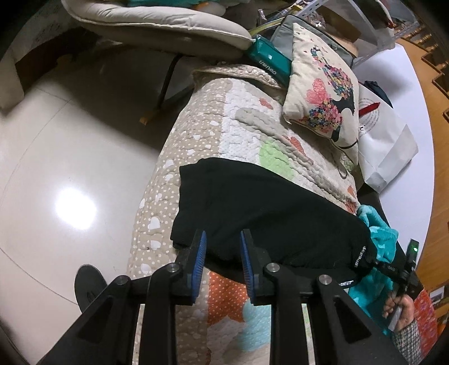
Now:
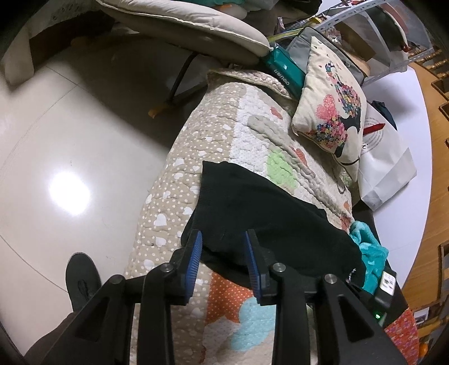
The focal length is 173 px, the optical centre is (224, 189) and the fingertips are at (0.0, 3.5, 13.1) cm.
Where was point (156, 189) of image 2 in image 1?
[148, 193]
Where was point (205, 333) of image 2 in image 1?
[208, 335]
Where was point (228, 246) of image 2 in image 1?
[222, 243]
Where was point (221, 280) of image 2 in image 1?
[220, 279]
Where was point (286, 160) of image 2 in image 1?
[280, 149]
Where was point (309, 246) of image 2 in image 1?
[312, 235]
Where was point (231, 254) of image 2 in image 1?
[226, 251]
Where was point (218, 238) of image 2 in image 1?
[213, 237]
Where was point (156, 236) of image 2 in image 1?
[151, 240]
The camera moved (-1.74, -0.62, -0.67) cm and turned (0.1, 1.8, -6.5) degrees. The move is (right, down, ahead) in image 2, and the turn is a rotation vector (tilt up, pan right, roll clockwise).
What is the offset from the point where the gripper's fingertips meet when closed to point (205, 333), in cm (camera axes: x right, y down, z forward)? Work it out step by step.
Same point in image 1: (208, 335)
Lens distortion: too large to triangulate
Estimated depth ≈ 14.2 cm
Right of the camera ≈ -2.1 cm
Down from the camera ≈ 16.1 cm
From the fingertips = (right, down, depth) - fingertips = (-2.1, 16.1, 14.2) - (0.0, 3.5, 13.1) = (-2.1, 12.6, 1.1) cm
Between the fingers? no
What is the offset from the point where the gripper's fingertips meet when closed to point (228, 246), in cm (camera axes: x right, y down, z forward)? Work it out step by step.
Same point in image 1: (222, 243)
Lens distortion: small
Without the rotation = (222, 243) rotated by (-0.1, -1.8, 6.5) degrees = (210, 243)
Shift in x = 210 - 228 = -18 px
Pixels from centre = 210 - 224 = -14 px
Depth = (focal length * move right - pixels from centre * move ahead) / shift = (173 * (-1.74) - (-14) * (-0.67)) / (-18) = (-301.02 - 9.38) / (-18) = -310.4 / (-18) = 17.2 cm
Right of the camera ≈ 0.4 cm
Down from the camera ≈ 5.9 cm
From the fingertips = (right, down, depth) - fingertips = (0.4, 5.9, 17.2) - (0.0, 3.5, 13.1) = (0.4, 2.4, 4.1) cm
Between the fingers? no
